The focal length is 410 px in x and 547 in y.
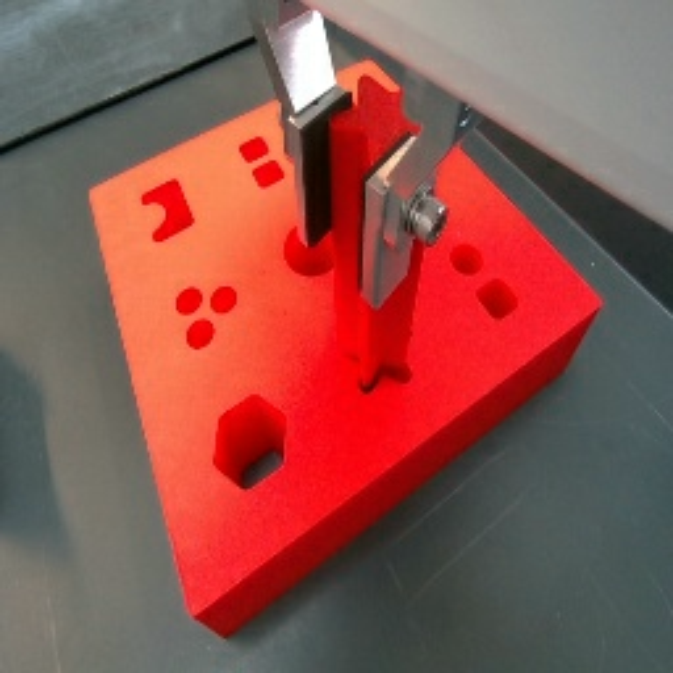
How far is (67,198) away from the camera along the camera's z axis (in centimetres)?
35.0

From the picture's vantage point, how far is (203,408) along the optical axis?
0.20m

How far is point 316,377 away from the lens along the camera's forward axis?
20.1cm

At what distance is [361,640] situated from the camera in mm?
192

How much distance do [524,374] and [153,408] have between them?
0.18 m

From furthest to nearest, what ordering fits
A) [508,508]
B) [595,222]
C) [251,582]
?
1. [595,222]
2. [508,508]
3. [251,582]

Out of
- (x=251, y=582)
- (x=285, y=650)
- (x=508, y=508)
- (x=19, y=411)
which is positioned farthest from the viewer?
(x=19, y=411)

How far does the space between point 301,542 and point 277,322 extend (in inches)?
3.35

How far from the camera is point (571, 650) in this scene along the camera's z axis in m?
0.19

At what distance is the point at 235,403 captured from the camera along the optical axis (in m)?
0.20

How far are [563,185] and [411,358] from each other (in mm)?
196

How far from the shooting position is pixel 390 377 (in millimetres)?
198

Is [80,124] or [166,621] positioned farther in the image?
[80,124]

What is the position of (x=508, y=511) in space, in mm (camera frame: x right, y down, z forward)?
(95, 69, 215)

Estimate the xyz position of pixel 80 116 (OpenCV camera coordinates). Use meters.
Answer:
(-0.248, -0.164, 0.405)

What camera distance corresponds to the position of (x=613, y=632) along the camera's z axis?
0.618 feet

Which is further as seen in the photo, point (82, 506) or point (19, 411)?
point (19, 411)

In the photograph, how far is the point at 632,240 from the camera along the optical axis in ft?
0.91

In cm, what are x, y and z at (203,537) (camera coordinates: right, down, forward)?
(-5.2, 6.3, 16.9)

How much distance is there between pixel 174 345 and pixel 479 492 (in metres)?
0.17

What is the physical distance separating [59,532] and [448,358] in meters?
0.22

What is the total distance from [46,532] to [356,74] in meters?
0.31

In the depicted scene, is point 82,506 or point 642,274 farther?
point 642,274
